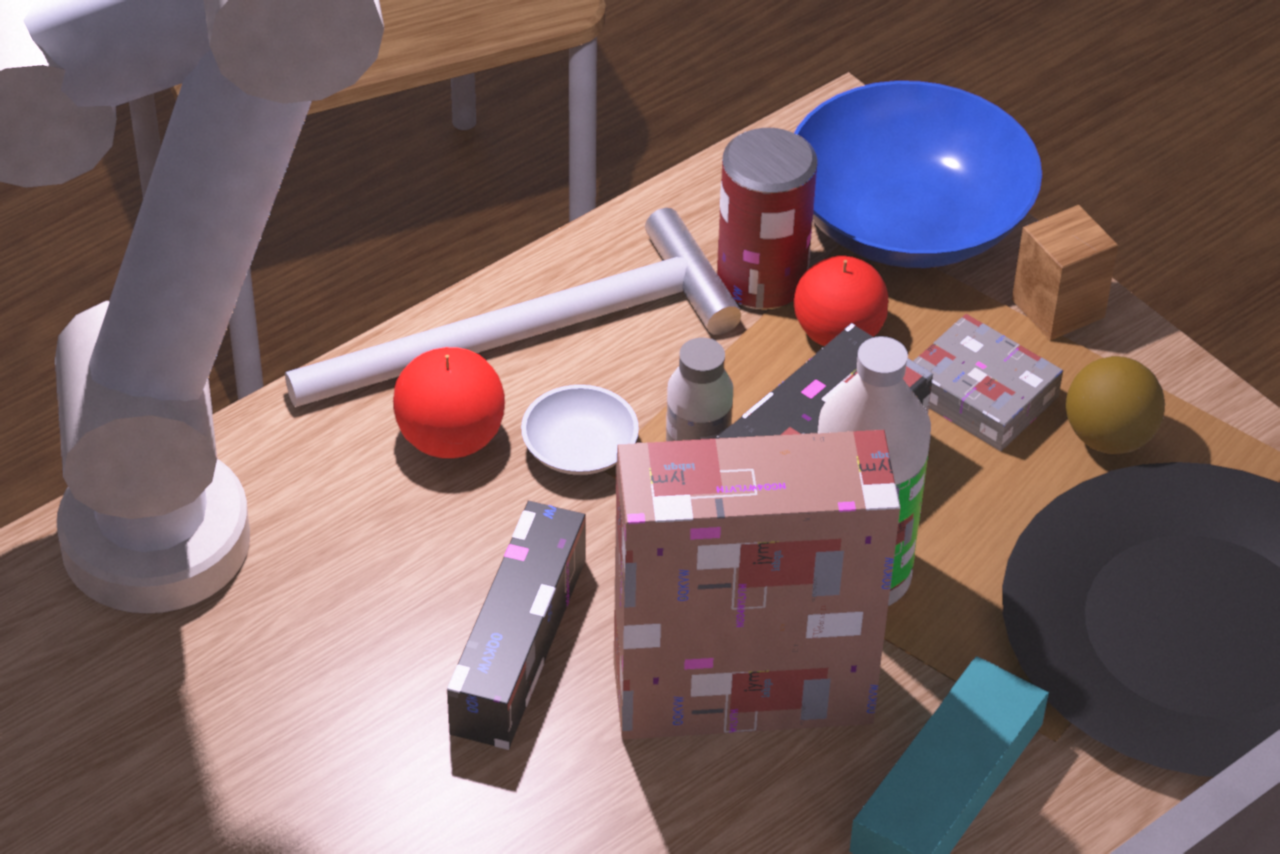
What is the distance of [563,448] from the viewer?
202.0cm

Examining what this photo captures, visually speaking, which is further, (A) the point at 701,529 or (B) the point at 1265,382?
(B) the point at 1265,382

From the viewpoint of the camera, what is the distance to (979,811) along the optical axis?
1826mm

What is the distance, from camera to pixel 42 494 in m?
3.123

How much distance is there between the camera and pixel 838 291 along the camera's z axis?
2.052 metres

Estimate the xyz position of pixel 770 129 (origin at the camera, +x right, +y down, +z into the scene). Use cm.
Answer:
(9.1, -20.8, 206.8)

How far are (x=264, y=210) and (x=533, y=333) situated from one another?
39.0cm

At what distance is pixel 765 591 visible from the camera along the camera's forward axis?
1.765 m

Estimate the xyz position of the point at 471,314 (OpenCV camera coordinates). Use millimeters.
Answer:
(-120, -80, 2114)

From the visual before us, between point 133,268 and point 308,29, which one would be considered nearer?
point 308,29

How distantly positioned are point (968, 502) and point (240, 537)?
488 mm

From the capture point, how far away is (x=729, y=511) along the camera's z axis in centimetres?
171.5

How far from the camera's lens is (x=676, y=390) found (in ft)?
6.412

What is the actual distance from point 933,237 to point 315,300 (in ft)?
4.247

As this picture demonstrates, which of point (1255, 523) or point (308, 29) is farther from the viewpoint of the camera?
point (1255, 523)

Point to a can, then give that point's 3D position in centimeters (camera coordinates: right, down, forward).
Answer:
(766, 216), at (8.7, -14.6, 204.7)

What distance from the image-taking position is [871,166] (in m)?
2.212

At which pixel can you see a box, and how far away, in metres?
[988, 381], 2.037 metres

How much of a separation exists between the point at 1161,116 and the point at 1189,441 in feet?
5.207
